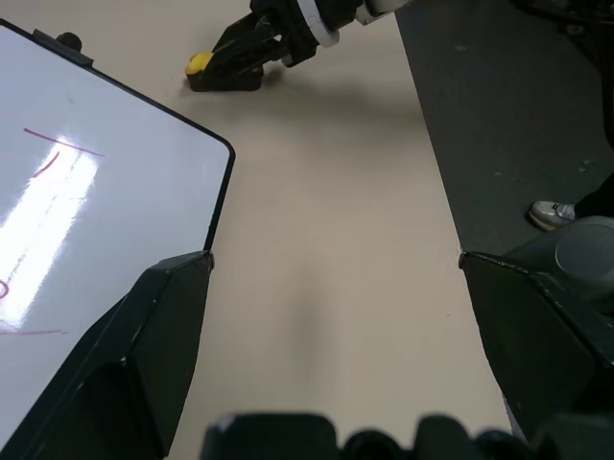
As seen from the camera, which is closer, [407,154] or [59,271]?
[59,271]

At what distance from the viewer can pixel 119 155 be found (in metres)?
0.199

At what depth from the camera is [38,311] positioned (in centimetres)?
14.8

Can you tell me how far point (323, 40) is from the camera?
0.943 feet

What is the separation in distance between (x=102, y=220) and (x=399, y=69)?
313 mm

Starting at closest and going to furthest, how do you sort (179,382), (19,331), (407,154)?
(179,382) → (19,331) → (407,154)

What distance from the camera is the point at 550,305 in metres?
0.068

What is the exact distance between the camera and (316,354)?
0.717 feet

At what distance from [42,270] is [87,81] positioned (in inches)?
4.52

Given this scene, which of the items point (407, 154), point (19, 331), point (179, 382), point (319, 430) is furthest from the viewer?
point (407, 154)

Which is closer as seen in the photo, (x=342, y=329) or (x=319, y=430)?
(x=319, y=430)

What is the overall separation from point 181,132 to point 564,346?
0.730 feet

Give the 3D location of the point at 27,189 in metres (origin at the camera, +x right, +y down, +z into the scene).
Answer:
(-0.123, -0.019, 0.164)

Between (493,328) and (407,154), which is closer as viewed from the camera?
(493,328)

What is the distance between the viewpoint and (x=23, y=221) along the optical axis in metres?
0.158

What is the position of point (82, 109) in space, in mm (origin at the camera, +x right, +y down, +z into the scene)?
(-119, -65, 198)

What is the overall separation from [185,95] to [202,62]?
4.8 centimetres

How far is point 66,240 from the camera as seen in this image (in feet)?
0.540

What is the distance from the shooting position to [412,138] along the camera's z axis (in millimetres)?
323

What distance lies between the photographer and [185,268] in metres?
0.082

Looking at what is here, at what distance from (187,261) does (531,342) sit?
74 mm

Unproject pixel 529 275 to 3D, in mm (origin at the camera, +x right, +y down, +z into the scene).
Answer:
(44, 9, 75)

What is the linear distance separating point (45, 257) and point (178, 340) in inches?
4.58
